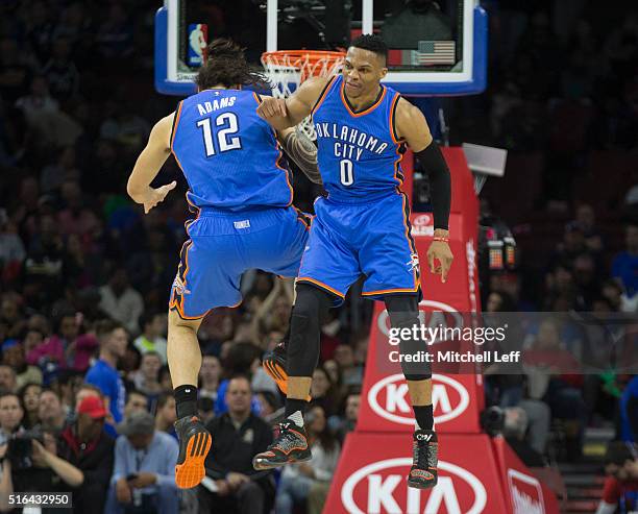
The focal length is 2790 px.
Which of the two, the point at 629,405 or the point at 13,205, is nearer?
the point at 629,405

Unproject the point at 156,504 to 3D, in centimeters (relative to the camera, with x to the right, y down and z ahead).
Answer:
(-130, 198, 2234)

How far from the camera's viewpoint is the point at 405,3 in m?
19.7

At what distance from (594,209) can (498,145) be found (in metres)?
1.43

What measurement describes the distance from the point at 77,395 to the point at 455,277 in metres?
5.20

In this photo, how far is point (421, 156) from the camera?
15.5 metres

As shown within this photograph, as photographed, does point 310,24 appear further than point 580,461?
No

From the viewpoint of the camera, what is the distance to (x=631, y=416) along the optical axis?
24437 mm

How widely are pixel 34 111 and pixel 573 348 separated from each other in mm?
11245

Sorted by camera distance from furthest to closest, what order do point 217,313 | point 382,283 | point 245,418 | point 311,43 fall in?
point 217,313
point 245,418
point 311,43
point 382,283

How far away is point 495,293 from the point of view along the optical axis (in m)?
26.8

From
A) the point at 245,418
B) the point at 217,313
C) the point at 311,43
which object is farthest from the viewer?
the point at 217,313

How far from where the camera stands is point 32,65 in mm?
36656

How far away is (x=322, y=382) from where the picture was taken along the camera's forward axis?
24.7 m

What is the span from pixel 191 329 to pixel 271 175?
1.21 meters

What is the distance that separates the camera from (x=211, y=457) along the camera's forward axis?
22812mm

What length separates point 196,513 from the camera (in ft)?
74.2

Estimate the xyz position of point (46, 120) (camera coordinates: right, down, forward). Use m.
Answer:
(-3.47, -1.74, 35.47)

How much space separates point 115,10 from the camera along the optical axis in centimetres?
3825

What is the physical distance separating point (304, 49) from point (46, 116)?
16.8m

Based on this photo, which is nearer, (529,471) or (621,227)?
(529,471)

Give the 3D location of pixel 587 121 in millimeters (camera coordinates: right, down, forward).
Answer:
(3425, -1729, 35562)

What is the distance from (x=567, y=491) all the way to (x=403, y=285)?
1107 cm
